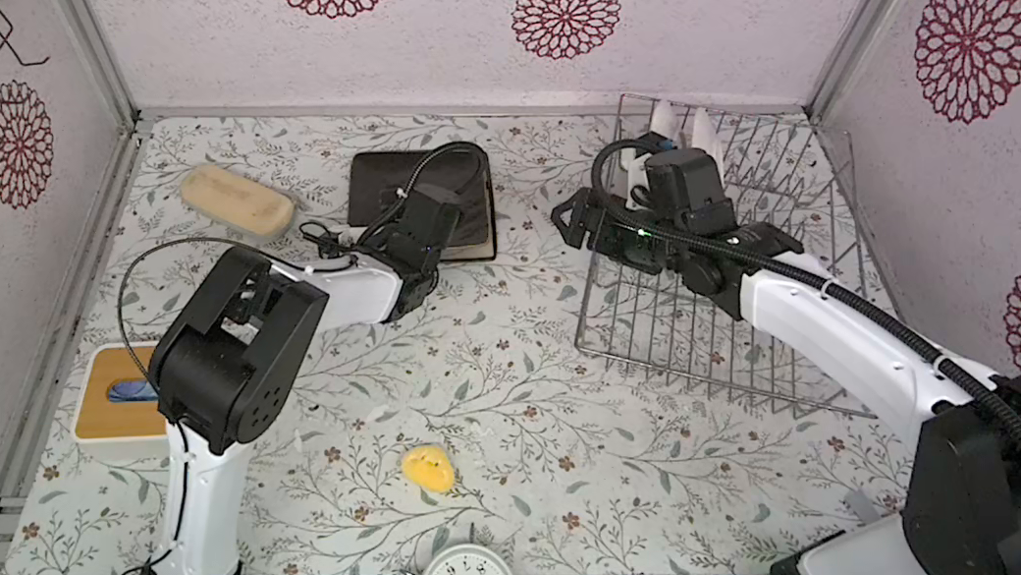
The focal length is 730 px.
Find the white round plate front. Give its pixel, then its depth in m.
(665, 114), 1.008 m
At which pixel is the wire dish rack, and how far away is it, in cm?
(803, 179), 115.0 cm
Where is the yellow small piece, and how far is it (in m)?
(429, 466), 0.840 m
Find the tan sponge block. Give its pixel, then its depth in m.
(219, 194), 1.076 m
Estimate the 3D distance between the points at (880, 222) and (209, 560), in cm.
105.0
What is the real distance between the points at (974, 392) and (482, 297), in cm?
62.2
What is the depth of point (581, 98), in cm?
127.5
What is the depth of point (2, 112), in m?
0.936
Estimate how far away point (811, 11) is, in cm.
114.0
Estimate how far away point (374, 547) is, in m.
0.814
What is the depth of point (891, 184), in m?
1.104
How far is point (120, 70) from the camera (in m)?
1.202
